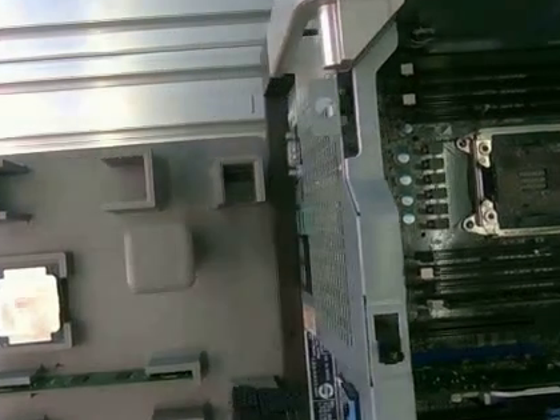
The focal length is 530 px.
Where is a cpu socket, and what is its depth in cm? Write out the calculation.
Position in the image: (540, 182)
Opposite edges: (533, 125), (541, 234)
Apparent size = √((541 - 533)² + (234 - 125)²) = 109 px
Real size ≈ 7.5 cm
Distance from the camera = focal length · real size / apparent size = 530 · 7.5 / 109 = 36.5 cm
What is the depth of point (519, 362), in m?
0.33
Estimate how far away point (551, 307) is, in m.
0.36
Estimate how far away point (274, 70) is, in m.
0.31
